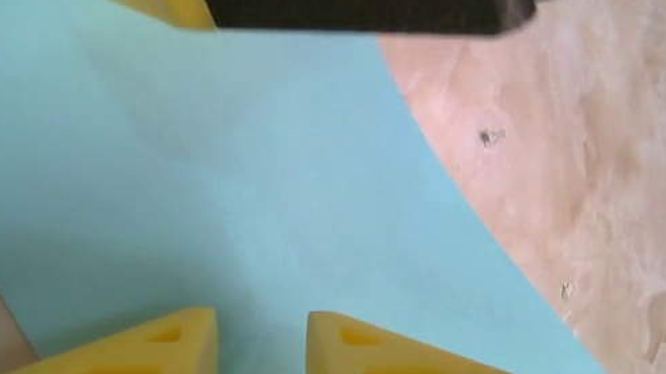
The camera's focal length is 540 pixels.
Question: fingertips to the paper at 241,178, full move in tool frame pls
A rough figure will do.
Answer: 4 mm left, 18 mm up, 24 mm forward

